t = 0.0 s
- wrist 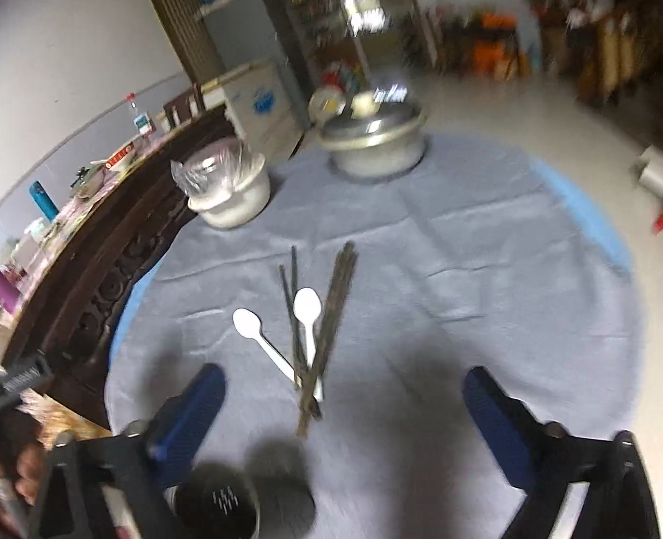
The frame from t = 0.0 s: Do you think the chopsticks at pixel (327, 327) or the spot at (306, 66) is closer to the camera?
chopsticks at pixel (327, 327)
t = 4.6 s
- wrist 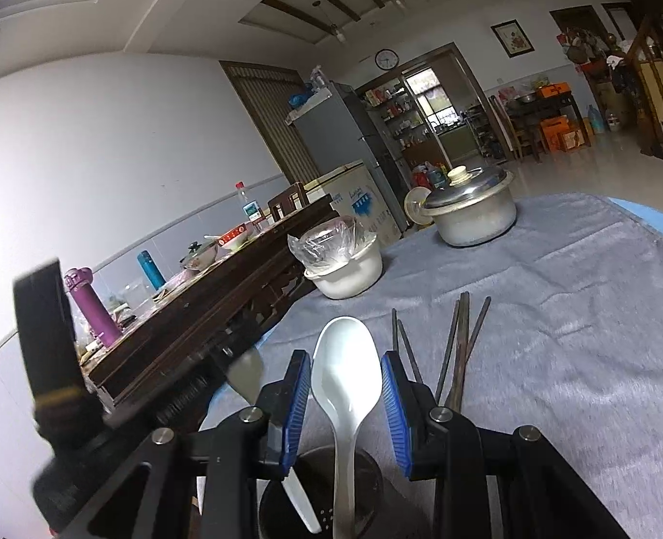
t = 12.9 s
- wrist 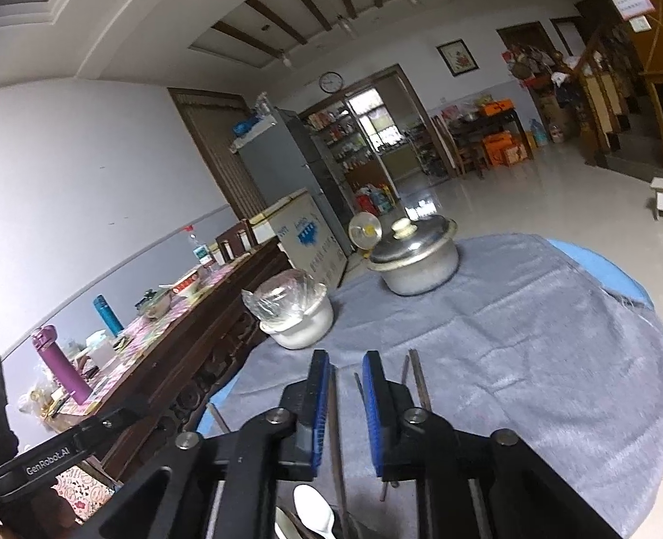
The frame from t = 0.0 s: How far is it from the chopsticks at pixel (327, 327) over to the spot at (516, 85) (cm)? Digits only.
373.8
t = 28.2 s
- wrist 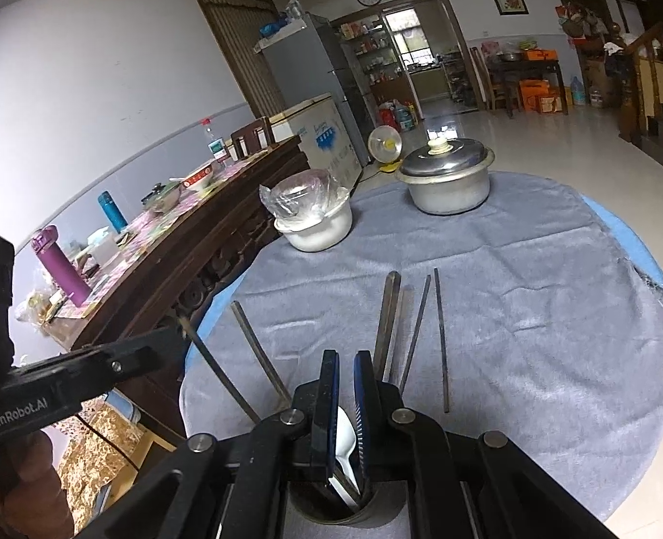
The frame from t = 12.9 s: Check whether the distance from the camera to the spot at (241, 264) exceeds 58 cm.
yes
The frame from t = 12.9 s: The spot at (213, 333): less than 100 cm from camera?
yes
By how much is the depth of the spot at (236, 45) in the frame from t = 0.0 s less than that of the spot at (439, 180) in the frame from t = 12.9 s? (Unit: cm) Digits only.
229.4
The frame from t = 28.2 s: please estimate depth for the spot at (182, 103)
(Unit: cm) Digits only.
170.0
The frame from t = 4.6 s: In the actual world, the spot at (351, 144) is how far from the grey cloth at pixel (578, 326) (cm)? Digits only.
300.5
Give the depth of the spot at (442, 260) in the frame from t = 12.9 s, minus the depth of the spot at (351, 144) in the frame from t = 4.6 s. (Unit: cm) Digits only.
-232.3
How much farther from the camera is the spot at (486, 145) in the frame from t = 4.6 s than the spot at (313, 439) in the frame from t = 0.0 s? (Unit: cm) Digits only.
390.3
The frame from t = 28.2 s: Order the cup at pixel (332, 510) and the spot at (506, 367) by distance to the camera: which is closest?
cup at pixel (332, 510)
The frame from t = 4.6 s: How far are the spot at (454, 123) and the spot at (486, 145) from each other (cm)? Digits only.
64.9
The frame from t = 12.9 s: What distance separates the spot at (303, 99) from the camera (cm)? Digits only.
428.6
